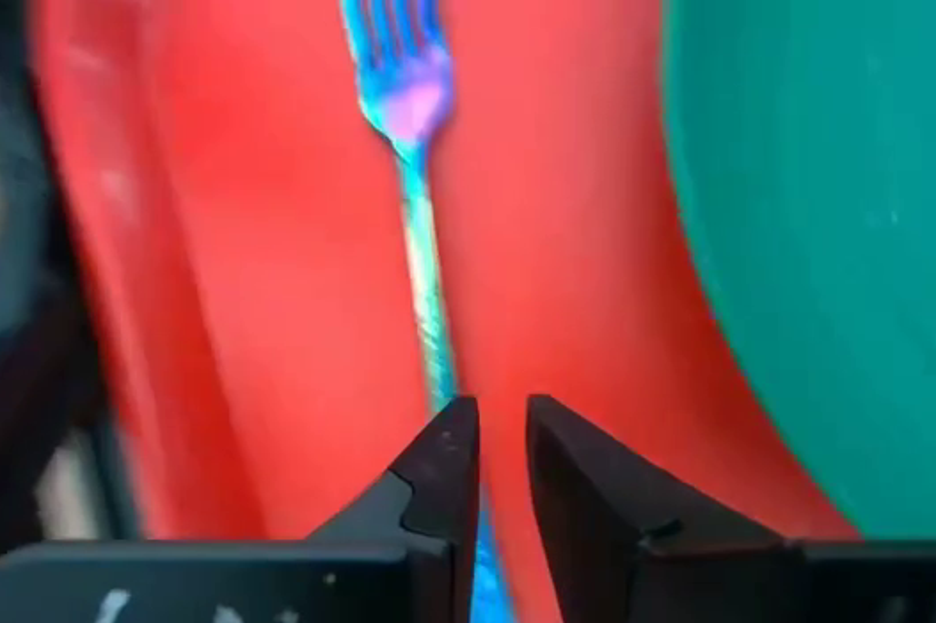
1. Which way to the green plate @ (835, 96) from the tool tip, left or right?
right
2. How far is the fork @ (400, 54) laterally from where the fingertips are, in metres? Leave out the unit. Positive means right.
-0.022
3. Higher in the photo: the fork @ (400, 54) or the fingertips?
The fork @ (400, 54)
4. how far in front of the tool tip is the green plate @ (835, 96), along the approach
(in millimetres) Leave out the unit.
46
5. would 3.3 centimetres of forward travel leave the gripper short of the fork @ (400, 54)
Yep
